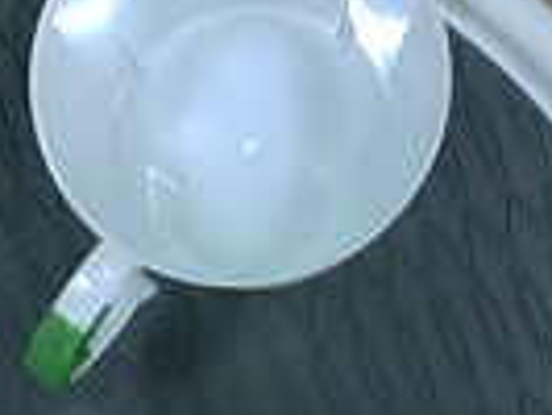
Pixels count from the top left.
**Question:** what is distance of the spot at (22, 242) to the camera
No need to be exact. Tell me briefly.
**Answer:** The spot at (22, 242) lies at roughly 30 centimeters from the camera.

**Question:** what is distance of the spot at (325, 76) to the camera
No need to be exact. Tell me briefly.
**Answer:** The spot at (325, 76) lies at roughly 28 centimeters from the camera.

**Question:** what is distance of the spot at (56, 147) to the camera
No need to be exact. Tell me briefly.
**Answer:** The spot at (56, 147) lies at roughly 22 centimeters from the camera.

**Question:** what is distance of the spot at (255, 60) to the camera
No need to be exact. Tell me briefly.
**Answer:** The spot at (255, 60) lies at roughly 28 centimeters from the camera.

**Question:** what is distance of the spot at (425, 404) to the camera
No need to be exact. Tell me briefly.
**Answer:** The spot at (425, 404) lies at roughly 29 centimeters from the camera.

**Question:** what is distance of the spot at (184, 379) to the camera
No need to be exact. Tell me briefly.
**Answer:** The spot at (184, 379) lies at roughly 29 centimeters from the camera.

